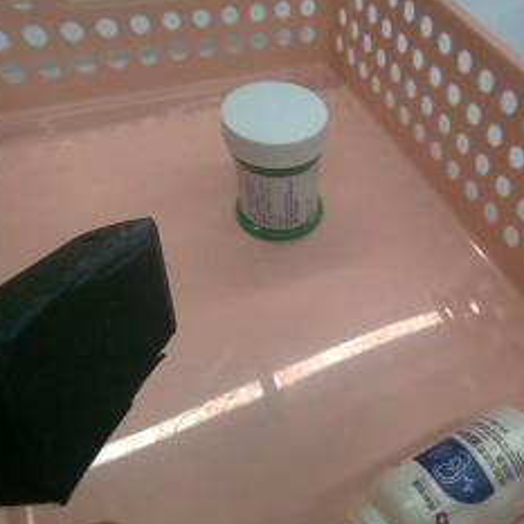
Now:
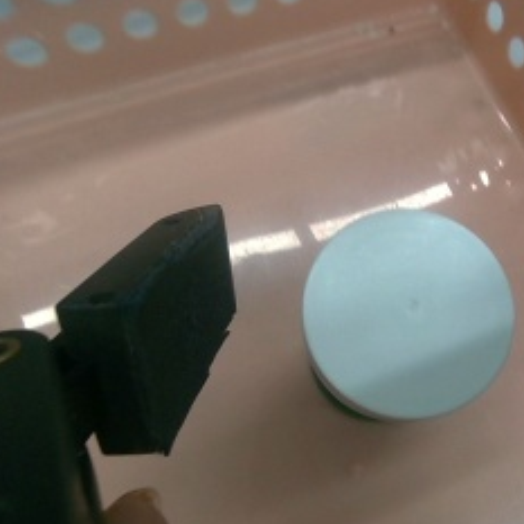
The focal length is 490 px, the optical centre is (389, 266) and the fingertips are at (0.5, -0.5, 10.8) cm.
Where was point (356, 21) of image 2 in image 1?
[273, 69]
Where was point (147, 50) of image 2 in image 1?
[122, 77]
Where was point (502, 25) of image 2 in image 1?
[354, 59]
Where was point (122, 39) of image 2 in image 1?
[107, 68]
